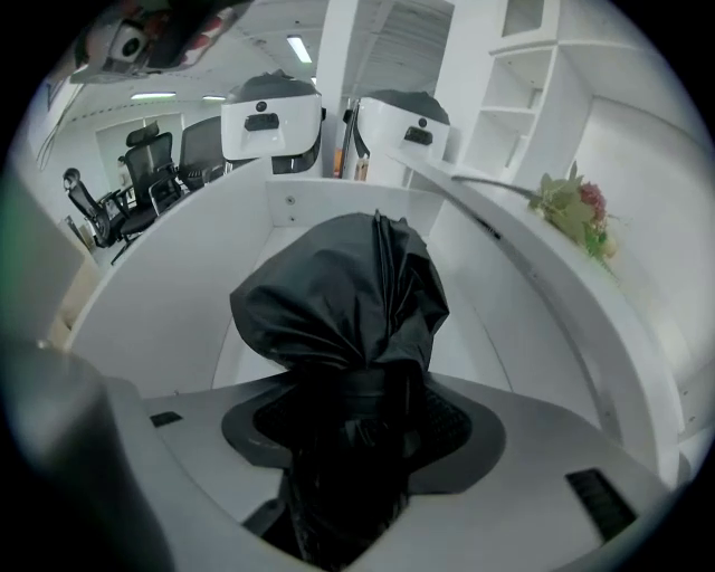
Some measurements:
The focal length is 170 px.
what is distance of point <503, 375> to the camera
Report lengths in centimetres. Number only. 13.5
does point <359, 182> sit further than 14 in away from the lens no
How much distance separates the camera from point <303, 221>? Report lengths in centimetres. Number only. 25.6
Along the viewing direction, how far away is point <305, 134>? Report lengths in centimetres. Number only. 64.1
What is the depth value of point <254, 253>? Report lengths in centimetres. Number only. 20.1
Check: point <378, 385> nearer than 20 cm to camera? yes
